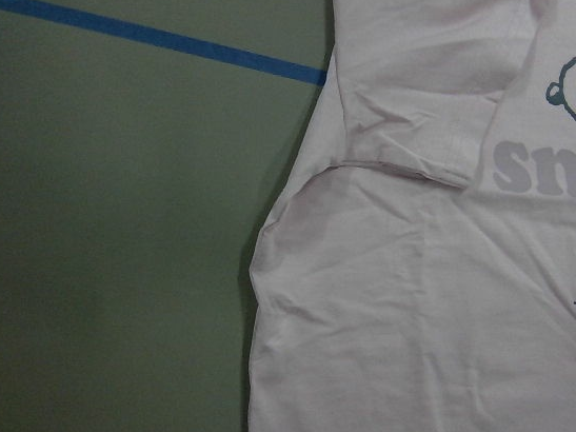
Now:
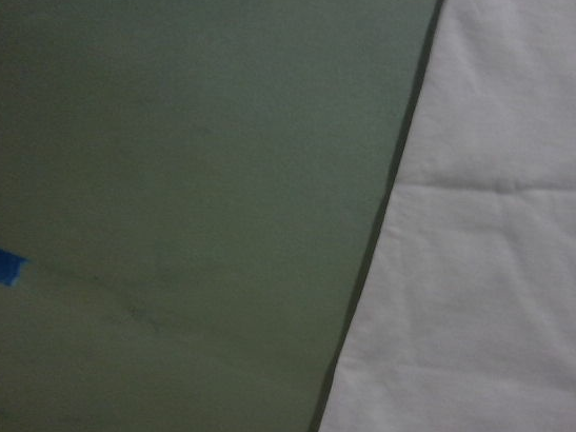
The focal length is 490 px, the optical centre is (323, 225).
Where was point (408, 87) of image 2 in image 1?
out of view
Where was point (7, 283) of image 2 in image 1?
out of view
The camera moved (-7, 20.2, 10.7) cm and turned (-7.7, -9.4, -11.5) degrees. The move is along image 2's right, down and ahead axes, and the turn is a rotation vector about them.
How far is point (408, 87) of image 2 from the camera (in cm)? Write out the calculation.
In image 1: out of view, so can't triangulate
Depth: about 16.4 cm
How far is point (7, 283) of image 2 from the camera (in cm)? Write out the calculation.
In image 1: out of view, so can't triangulate
Depth: about 15.6 cm
